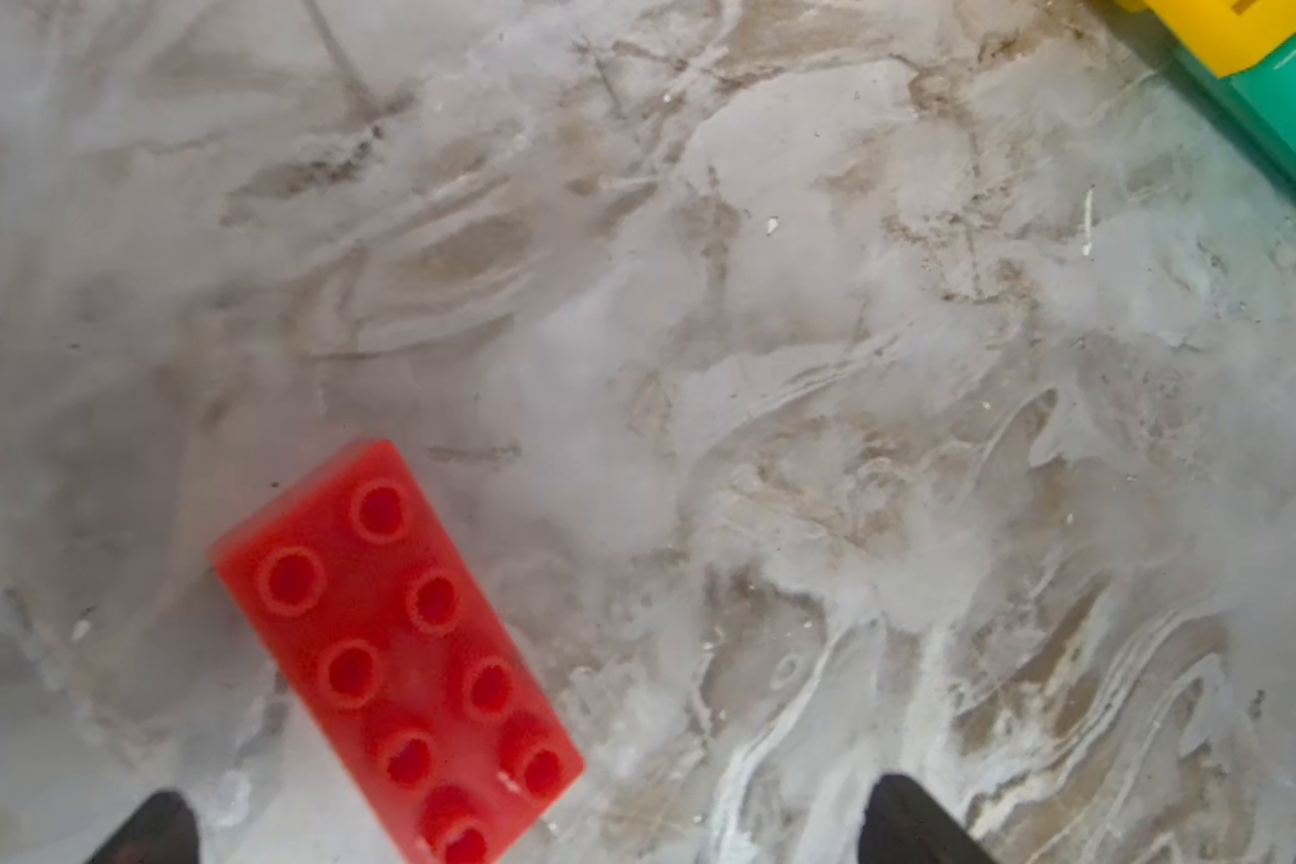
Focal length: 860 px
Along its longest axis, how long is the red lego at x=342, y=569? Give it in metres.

approximately 0.063 metres

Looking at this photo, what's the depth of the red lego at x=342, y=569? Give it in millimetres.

approximately 131 millimetres

